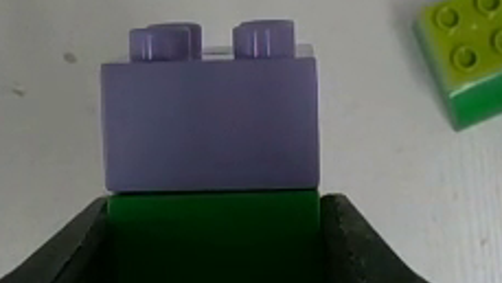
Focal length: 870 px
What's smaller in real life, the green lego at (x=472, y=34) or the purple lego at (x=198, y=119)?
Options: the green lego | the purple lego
the purple lego
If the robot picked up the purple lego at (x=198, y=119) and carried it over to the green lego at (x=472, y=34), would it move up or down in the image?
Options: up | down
up
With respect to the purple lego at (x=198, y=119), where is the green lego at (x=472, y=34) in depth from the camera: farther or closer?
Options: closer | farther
farther
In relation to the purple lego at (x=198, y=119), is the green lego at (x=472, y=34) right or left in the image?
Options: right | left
right
